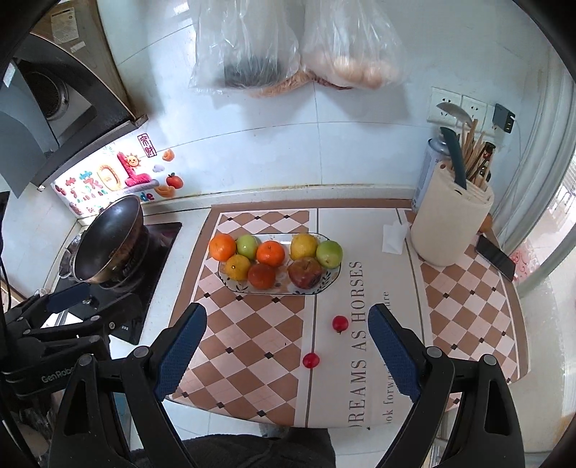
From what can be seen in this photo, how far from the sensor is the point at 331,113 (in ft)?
1.41

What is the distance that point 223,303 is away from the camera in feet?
1.57

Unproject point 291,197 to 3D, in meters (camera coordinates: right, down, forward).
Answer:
(0.015, -0.136, 0.635)

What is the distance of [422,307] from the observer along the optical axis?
1.309 ft

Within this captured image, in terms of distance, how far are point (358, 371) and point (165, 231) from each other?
2.197 ft

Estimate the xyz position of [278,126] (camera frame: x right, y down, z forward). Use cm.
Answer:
(-1.8, -27.6, 46.9)

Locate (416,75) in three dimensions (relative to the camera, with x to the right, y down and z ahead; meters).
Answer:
(0.277, -0.361, 0.306)

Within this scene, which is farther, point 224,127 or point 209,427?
point 209,427

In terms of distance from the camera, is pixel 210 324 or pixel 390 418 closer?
pixel 390 418

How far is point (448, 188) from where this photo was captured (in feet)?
1.05

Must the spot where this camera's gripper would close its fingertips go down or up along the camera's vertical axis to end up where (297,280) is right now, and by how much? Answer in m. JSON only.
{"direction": "down", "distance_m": 0.033}

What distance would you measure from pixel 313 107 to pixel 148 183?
1.883 feet

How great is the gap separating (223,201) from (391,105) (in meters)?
0.54

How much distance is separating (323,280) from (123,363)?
0.43 m

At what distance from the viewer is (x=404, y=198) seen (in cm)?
58.6

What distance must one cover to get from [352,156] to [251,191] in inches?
11.95

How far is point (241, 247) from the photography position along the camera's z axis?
49.8 cm

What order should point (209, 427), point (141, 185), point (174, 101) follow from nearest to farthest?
point (174, 101) < point (141, 185) < point (209, 427)

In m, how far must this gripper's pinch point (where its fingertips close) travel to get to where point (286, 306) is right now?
0.34

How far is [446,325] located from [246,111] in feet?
2.13

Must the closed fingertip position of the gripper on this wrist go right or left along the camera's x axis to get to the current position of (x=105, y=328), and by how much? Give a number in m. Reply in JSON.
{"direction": "left", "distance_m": 0.110}

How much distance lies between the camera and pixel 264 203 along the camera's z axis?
654 millimetres

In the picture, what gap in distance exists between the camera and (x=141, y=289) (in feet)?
1.73

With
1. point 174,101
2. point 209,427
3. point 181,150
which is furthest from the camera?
point 209,427

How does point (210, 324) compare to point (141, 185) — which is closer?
point (210, 324)

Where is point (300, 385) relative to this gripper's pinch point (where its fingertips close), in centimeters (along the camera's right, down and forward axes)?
(2.5, 22.4, 22.4)

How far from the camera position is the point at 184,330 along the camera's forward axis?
0.09m
